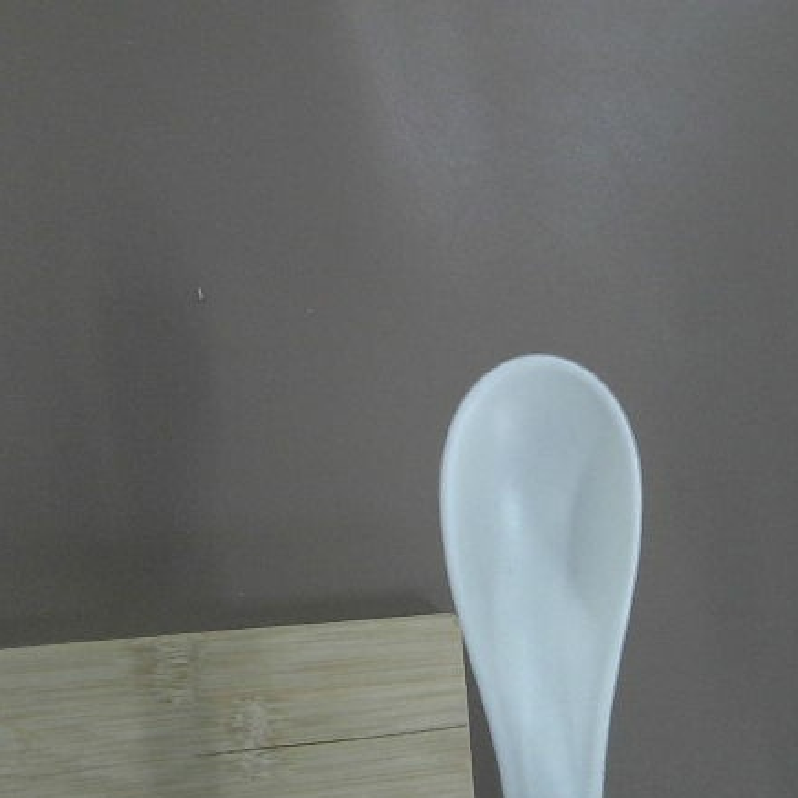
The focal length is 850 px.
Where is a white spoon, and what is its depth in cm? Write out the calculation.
Position in the image: (540, 467)
Opposite edges: (460, 616), (626, 616)
Size in the image = 626 − 460 = 166 px
Physical size ≈ 3.1 cm
Depth = focal length × physical size ÷ size in the image = 850 × 3.1 ÷ 166 = 15.9 cm
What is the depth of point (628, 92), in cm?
33.6
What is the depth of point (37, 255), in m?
0.271
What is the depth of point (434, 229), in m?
0.304
